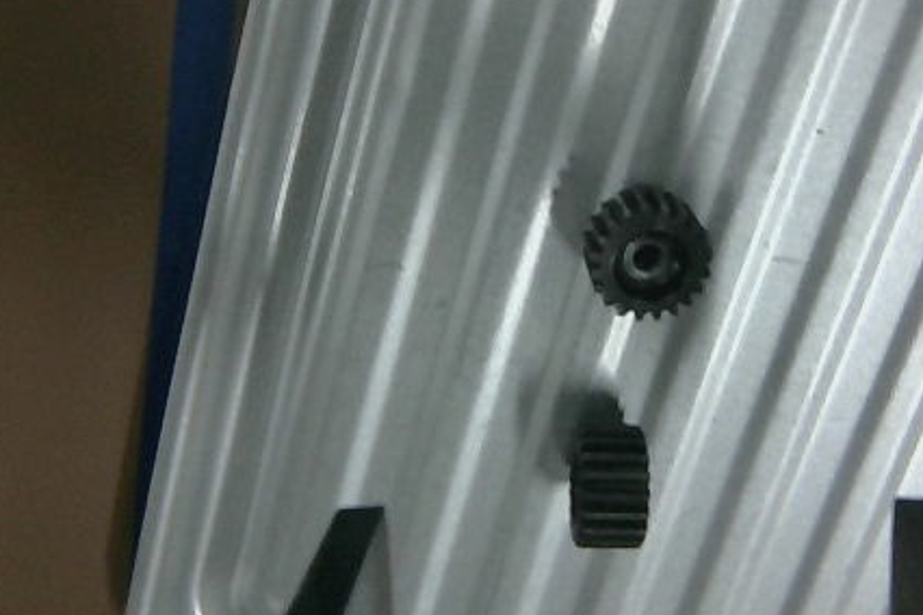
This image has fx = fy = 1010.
**Would you mind estimating how wide the small black toothed bearing gear near (646,241) is?**
21 millimetres

**What's the distance to the small black toothed bearing gear near (646,241) from the camera position?**
171 millimetres

